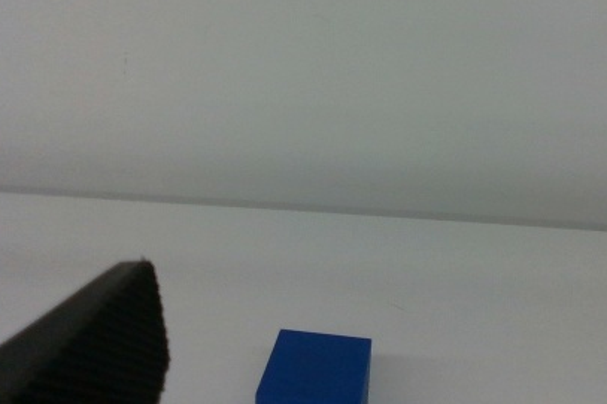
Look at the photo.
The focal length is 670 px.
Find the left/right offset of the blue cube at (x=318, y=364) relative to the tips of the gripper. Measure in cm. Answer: left by 4.1 centimeters
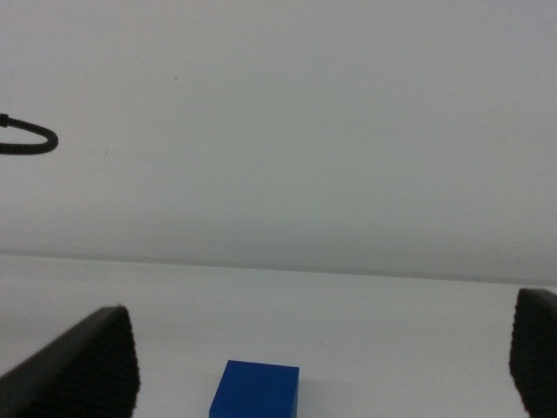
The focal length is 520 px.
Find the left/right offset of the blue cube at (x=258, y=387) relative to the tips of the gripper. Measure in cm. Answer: left by 4.0 centimeters
